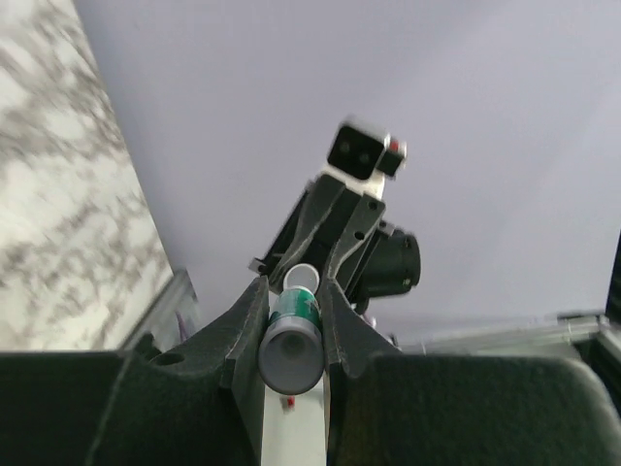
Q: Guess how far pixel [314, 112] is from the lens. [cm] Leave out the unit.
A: 71.0
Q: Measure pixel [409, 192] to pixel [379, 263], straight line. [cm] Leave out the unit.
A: 43.5
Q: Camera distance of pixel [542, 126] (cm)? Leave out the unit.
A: 70.4
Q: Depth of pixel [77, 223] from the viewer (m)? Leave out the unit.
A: 0.551
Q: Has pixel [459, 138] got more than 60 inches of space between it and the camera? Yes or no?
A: No
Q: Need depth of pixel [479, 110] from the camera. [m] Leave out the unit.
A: 0.696
